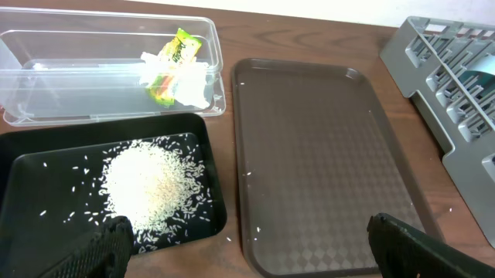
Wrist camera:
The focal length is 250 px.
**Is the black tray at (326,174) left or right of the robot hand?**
right

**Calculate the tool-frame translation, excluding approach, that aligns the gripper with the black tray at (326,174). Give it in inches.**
4.9 inches right, 6.3 inches down

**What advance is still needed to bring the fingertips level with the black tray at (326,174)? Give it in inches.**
10.7 inches

